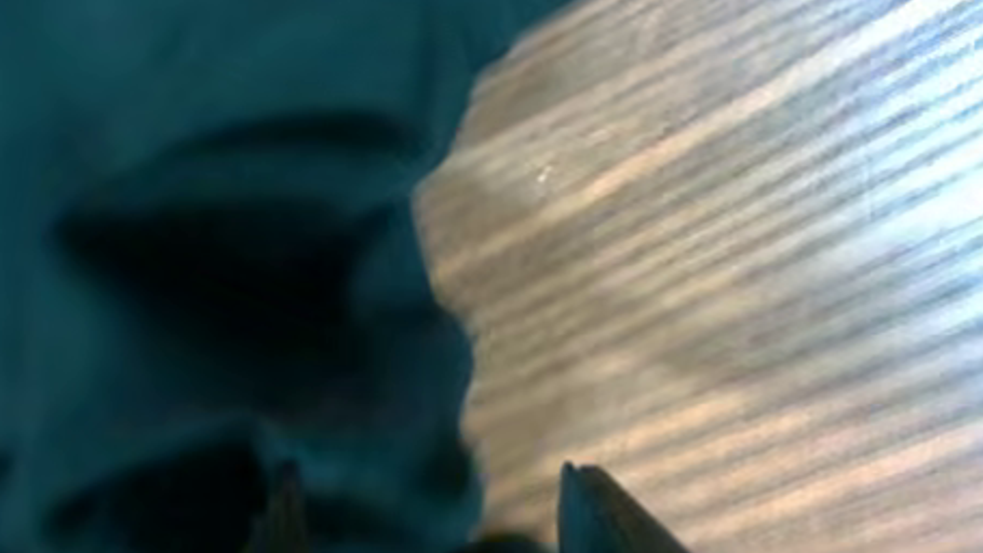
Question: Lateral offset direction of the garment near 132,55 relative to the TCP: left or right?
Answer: I'm going with left.

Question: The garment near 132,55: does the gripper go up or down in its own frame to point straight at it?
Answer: Shift up.

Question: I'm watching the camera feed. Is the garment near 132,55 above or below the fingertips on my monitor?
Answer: In the 2D image, the garment near 132,55 is above the fingertips.

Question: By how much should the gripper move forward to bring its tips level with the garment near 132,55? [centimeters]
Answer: Something like 5.9cm.

